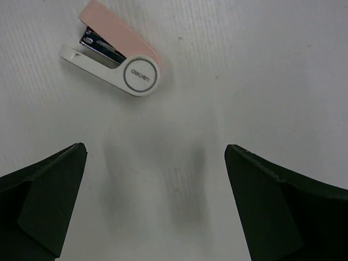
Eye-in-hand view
Does the stapler at column 117, row 47 lie on the left-hand or right-hand side of the gripper? Use a full sentence.
The stapler at column 117, row 47 is positioned to the gripper's left.
Along the gripper's forward direction, how far do the fingertips have left to the stapler at column 117, row 47? No need to be exact. Use a full sentence.
Ignoring sideways offset, the stapler at column 117, row 47 is ahead of the fingertips along the approach axis by 5 centimeters.
